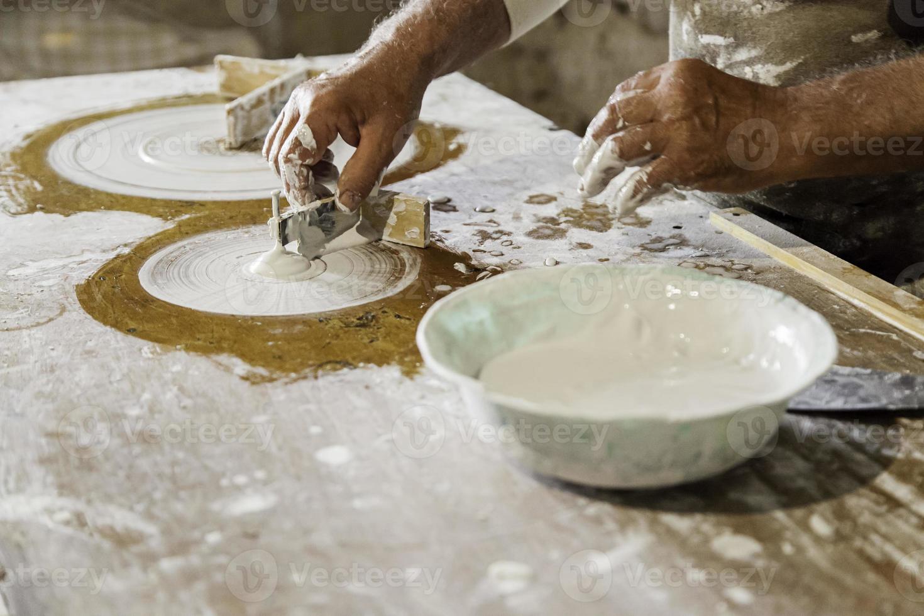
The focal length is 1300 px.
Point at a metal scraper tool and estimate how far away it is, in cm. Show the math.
Position in the image: (313, 224)
Opposite edges: (275, 230), (359, 220)
Size in pixels = sqrt((359 - 275)^2 + (230 - 220)^2) = 85 px
Physical size: about 6.5 cm
Depth = focal length * physical size / size in pixels = 1300 * 6.5 / 85 = 99.4 cm
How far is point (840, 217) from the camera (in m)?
1.143
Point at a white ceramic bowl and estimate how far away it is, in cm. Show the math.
Position in the image: (664, 326)
Opposite edges: (420, 352), (819, 374)
Size in pixels = sqrt((819 - 420)^2 + (374 - 352)^2) = 400 px
Physical size: about 23.5 cm
Depth = focal length * physical size / size in pixels = 1300 * 23.5 / 400 = 76.4 cm
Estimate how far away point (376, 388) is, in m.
0.832
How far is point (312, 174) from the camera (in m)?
1.042
